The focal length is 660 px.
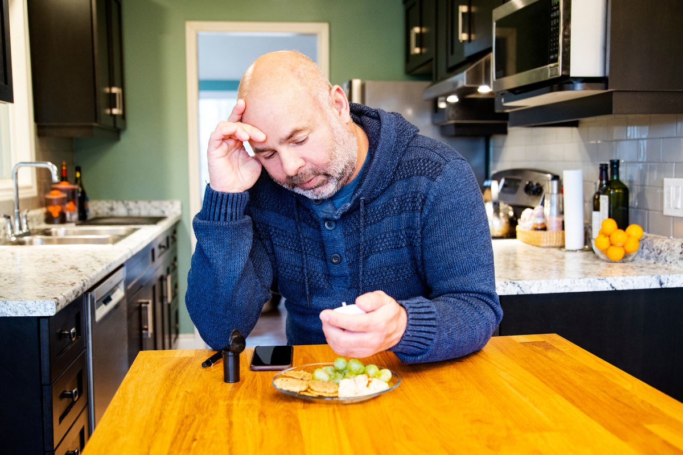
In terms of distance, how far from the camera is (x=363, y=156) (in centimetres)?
155

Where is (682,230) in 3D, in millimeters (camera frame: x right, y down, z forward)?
(1120, 8, 2162)

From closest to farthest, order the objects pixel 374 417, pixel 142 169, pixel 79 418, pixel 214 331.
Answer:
pixel 374 417 → pixel 214 331 → pixel 79 418 → pixel 142 169

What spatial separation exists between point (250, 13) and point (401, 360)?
359 cm

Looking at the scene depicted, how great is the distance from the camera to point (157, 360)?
1.26 meters

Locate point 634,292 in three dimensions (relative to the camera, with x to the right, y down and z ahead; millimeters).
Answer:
(903, 201, 2027)

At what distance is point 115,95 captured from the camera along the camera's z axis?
389 centimetres

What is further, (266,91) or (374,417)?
(266,91)

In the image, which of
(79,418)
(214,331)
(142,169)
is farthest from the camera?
(142,169)

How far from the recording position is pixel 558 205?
261cm

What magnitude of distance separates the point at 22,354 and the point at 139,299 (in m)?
1.33

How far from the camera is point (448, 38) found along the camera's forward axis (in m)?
3.46

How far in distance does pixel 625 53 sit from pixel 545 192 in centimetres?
108

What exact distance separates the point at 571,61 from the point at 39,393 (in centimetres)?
174

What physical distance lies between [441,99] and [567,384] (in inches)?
108

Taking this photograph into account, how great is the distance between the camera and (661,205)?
228cm

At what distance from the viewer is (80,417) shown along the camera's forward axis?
196cm

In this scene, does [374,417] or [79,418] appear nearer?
[374,417]

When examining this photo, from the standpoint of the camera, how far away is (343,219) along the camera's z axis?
1.48 m

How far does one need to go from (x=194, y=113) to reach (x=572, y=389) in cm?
362

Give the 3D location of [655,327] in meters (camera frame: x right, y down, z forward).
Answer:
(0.98, 0.31, 2.05)

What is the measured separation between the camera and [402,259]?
1479mm

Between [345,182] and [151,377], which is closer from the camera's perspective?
[151,377]
